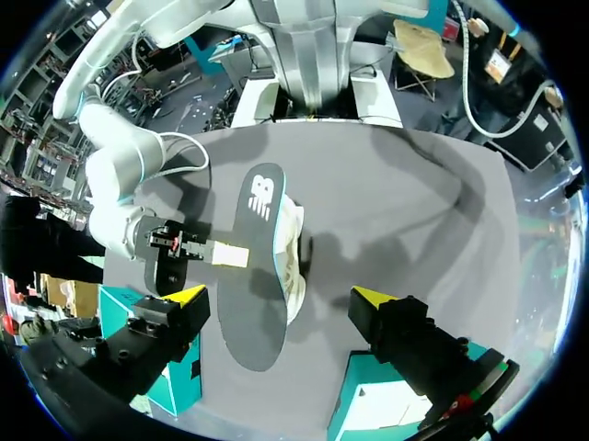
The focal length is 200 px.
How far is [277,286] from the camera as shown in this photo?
7.91 inches

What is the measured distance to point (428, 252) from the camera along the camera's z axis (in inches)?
14.92

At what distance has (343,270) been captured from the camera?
1.358 feet

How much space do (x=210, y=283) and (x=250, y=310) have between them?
12.51 inches

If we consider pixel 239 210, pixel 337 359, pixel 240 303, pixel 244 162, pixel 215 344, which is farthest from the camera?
pixel 244 162

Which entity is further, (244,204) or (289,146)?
(289,146)

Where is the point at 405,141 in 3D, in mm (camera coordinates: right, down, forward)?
(341, -226, 457)

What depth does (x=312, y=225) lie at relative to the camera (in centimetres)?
45.4

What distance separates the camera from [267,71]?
0.92 meters

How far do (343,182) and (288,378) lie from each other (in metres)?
0.52

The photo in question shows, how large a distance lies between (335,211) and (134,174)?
43.3 cm

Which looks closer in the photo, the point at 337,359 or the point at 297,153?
the point at 337,359

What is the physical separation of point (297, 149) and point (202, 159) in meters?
0.31

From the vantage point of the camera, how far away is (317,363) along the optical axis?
1.198ft

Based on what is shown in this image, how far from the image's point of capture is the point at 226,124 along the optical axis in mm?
1323

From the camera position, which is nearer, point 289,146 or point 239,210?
point 239,210

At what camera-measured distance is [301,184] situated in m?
0.48

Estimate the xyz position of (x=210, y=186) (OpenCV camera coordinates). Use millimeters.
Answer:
(-228, -97, 540)

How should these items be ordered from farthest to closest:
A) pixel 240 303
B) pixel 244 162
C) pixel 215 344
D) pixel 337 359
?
pixel 244 162 → pixel 215 344 → pixel 337 359 → pixel 240 303

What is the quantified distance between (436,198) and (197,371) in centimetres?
82.0

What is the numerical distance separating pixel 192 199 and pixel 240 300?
437 mm

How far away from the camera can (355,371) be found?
0.29 m

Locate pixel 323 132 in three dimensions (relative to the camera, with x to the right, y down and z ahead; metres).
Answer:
(0.103, -0.249, 0.513)
